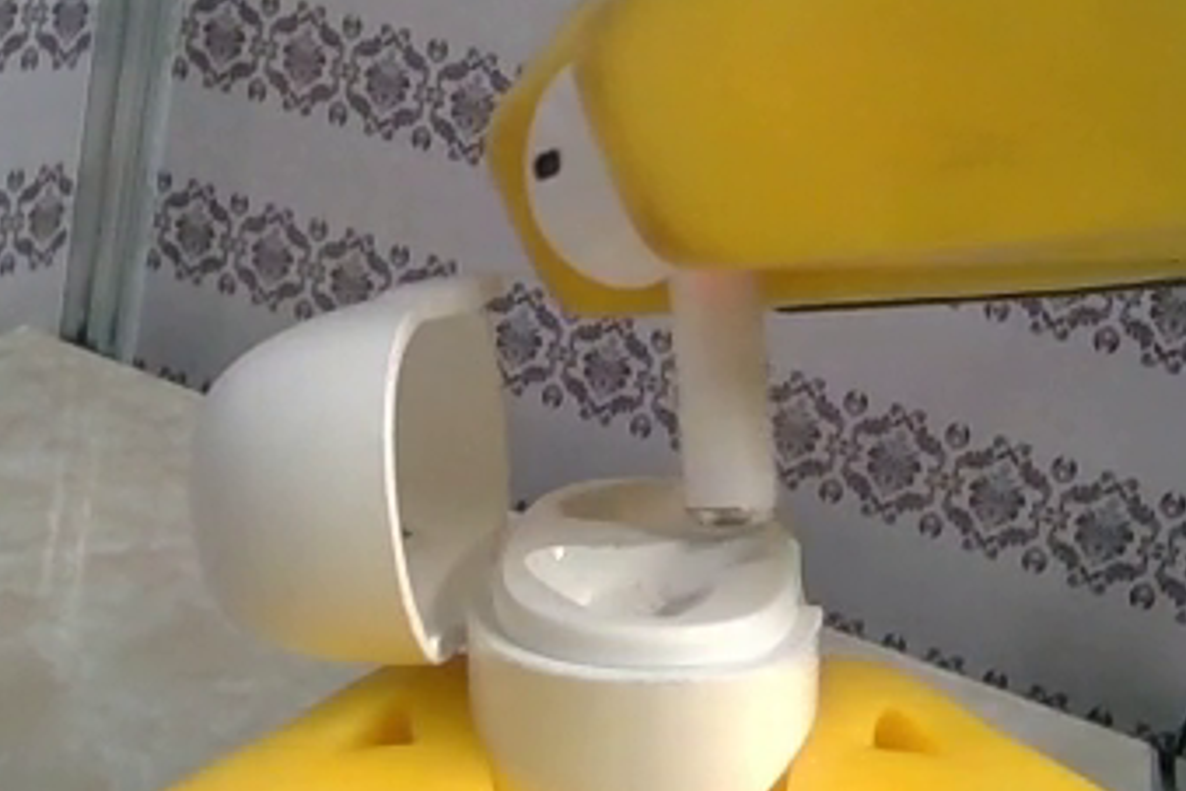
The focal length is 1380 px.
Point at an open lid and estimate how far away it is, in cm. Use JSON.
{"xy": [334, 488], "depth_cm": 7.6}
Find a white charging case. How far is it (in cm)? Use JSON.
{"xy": [641, 628], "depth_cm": 7.3}
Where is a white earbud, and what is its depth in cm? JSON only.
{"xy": [718, 400], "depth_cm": 8.7}
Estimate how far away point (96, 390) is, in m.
0.816
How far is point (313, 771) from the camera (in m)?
0.073
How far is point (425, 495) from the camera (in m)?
0.089
